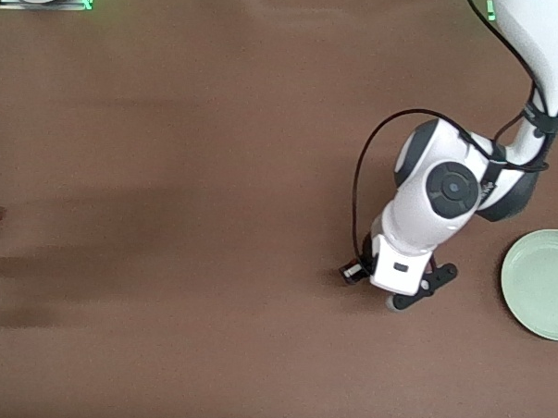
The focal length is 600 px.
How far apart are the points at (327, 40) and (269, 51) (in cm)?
11.8
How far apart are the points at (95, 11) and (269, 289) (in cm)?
69.3
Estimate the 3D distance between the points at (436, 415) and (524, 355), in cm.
18.6
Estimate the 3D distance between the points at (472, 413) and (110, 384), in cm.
60.4
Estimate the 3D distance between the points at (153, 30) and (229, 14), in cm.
15.9
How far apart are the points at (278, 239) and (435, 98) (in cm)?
42.3
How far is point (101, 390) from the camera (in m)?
1.009
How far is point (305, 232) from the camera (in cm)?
109.9
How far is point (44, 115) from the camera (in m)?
1.179
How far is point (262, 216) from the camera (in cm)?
111.2
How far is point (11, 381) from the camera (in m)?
1.018
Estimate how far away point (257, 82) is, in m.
1.200
